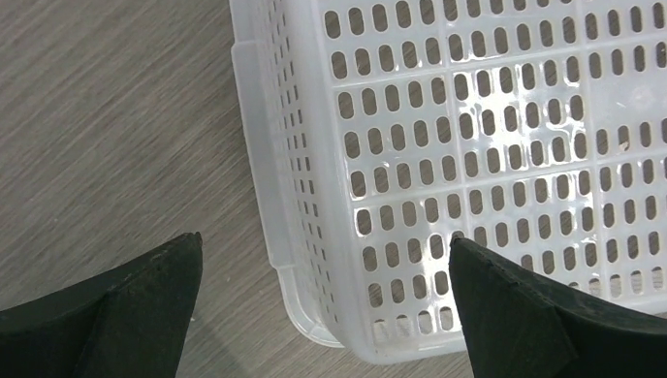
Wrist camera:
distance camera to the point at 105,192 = 10.3 inches.
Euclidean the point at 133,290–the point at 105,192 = 7.6 inches.
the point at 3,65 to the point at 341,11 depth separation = 3.5 inches.
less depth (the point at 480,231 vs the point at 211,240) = The point at 480,231.
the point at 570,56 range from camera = 6.6 inches.
